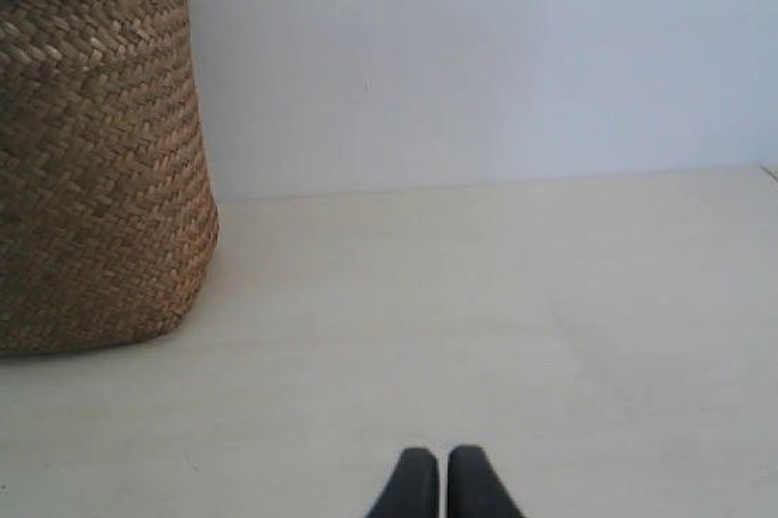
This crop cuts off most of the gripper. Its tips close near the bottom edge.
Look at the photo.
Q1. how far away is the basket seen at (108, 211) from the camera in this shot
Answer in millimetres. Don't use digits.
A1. Four hundred twenty-three millimetres.

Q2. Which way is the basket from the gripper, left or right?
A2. Left.

